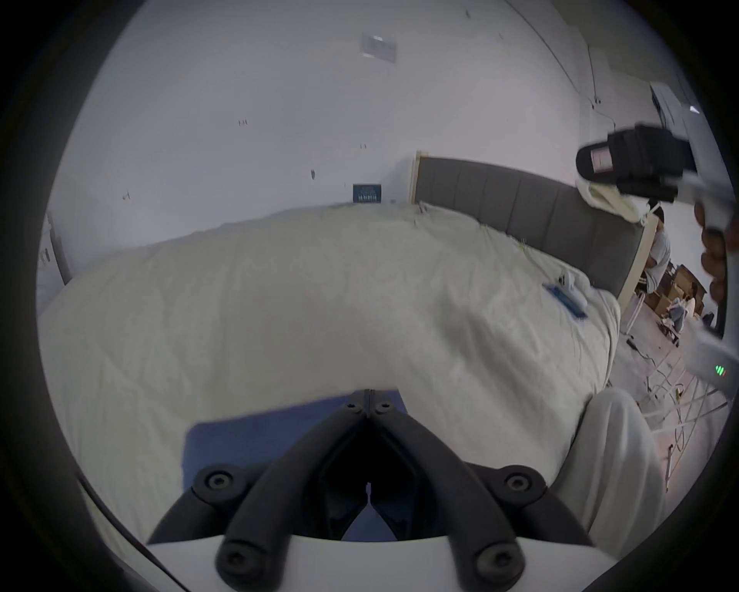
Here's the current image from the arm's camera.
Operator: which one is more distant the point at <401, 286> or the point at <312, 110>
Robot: Of the point at <401, 286> and the point at <312, 110>, the more remote from the camera is the point at <312, 110>.
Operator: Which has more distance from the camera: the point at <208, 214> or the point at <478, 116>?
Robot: Of the point at <478, 116> and the point at <208, 214>, the more remote from the camera is the point at <478, 116>.
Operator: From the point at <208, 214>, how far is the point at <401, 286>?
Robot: The point at <208, 214> and the point at <401, 286> are 973 mm apart.
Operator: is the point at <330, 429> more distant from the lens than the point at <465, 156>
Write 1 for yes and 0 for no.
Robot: 0
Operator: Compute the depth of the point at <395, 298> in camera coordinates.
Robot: The point at <395, 298> sits 395 mm from the camera.
